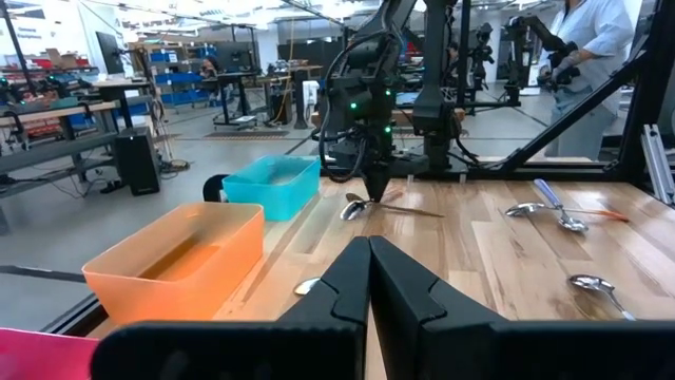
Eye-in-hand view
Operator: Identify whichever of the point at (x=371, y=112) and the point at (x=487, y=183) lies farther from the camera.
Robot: the point at (x=487, y=183)
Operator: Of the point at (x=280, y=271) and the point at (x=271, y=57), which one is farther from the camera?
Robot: the point at (x=271, y=57)
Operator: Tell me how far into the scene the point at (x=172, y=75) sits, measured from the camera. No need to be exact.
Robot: 5.0 m
